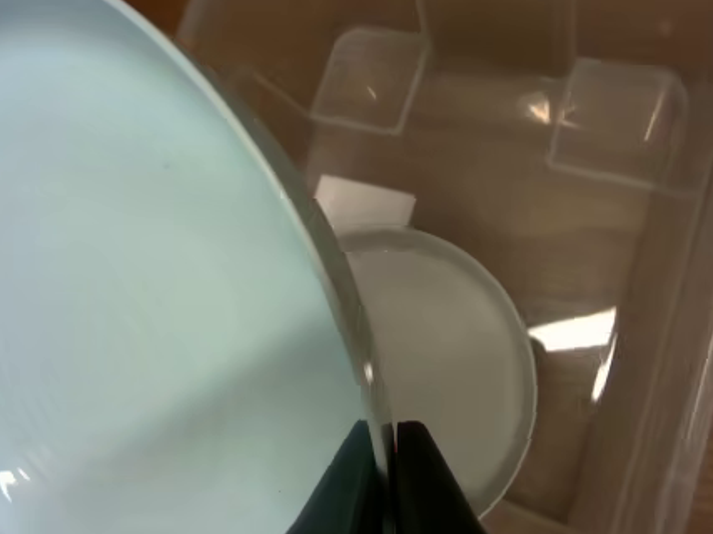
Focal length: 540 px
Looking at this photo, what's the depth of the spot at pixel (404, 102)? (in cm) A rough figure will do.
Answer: Approximately 41 cm.
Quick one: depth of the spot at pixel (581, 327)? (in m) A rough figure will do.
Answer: Approximately 0.33 m.
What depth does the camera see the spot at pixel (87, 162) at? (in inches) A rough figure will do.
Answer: Approximately 5 in.
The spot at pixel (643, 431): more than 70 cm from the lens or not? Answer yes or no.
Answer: No.
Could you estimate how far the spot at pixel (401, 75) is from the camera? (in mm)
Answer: Approximately 412 mm.
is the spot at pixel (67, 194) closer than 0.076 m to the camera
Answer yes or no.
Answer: No.
